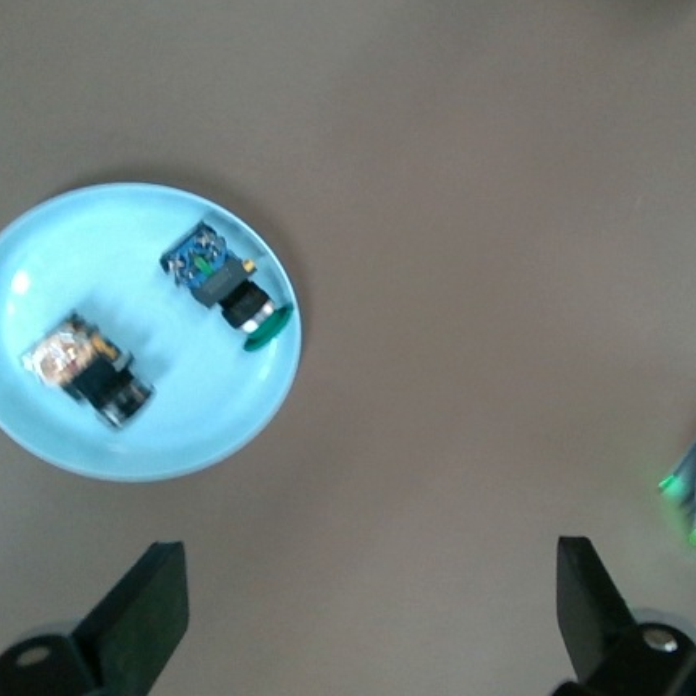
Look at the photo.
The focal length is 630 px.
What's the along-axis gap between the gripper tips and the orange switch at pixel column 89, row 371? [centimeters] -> about 19.3 cm
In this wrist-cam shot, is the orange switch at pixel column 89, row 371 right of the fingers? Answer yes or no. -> no
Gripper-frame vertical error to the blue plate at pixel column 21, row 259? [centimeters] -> 7.6 cm up
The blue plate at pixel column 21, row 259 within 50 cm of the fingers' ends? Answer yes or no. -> yes
